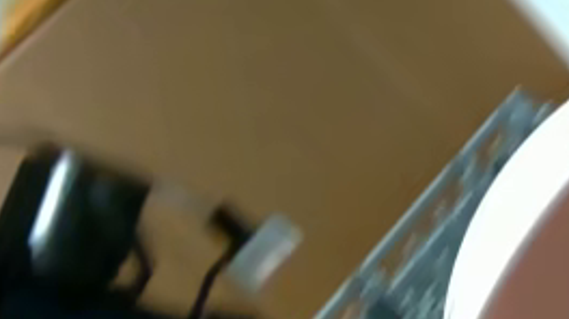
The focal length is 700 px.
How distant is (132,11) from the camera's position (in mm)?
999

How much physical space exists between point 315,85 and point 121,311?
2.052 ft

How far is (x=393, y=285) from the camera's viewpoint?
825mm

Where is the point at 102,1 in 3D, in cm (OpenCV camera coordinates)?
(-23.6, -21.3, 99.7)

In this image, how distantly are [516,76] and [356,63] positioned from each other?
243 millimetres

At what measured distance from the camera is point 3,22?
1001mm

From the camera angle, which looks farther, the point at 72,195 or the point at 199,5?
the point at 199,5

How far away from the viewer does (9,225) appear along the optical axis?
427mm

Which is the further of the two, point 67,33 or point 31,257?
point 67,33

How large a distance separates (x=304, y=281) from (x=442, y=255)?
10.46 inches

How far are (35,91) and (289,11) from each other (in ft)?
1.16

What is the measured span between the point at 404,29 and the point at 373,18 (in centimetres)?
4.7

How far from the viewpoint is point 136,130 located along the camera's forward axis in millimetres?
1007

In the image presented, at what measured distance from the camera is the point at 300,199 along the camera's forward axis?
1.02 meters

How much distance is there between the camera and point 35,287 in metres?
0.43

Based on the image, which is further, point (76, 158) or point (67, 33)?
point (67, 33)

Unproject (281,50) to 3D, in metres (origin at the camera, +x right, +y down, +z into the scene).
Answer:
(0.000, -0.154, 1.005)

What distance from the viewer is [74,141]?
39.62 inches

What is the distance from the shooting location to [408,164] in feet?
3.35

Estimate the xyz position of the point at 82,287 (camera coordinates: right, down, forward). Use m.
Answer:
(-0.110, 0.072, 0.427)

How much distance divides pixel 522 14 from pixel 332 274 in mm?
481
